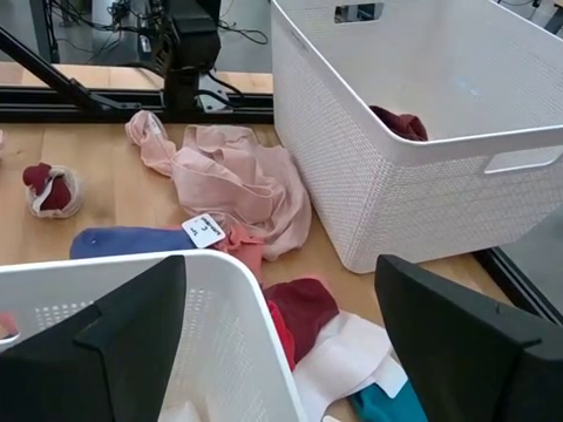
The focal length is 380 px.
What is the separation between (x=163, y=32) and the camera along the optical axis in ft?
1.755

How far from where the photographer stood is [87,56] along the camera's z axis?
77.74 inches

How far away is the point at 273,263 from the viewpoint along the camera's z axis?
46.8 centimetres

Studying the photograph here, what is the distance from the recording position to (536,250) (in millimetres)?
2117

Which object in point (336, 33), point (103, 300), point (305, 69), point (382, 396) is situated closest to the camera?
point (103, 300)

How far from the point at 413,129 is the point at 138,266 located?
0.471 metres

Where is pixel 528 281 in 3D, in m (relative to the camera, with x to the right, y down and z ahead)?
(0.323, 0.093, 0.530)

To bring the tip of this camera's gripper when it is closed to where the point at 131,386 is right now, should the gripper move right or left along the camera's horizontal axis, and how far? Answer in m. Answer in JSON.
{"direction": "left", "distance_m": 0.027}

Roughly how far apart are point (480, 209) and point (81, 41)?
2.357 m

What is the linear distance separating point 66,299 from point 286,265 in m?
0.322

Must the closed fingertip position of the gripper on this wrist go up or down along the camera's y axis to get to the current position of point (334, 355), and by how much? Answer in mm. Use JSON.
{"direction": "down", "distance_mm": 124}

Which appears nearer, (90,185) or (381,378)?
(381,378)

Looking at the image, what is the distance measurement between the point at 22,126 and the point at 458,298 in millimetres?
631

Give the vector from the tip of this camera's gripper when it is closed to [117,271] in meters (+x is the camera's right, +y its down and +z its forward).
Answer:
(-0.075, 0.009, 0.058)

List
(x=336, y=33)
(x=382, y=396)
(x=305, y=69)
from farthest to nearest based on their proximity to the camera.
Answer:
(x=336, y=33) > (x=305, y=69) > (x=382, y=396)

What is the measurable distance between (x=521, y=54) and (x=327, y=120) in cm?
29.4

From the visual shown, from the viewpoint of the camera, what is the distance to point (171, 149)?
0.535 meters

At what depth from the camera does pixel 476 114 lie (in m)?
0.591

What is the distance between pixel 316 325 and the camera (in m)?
0.397

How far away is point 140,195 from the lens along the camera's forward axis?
0.490 metres

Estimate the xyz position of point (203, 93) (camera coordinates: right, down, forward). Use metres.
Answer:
(-0.128, -0.193, 0.612)

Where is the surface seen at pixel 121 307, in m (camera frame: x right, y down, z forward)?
(-0.030, 0.018, 0.069)

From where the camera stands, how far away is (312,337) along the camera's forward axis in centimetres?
38.9

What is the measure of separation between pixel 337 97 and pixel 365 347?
0.257 meters

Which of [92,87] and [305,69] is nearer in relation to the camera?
[305,69]

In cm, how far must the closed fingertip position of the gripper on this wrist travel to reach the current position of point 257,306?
6.4
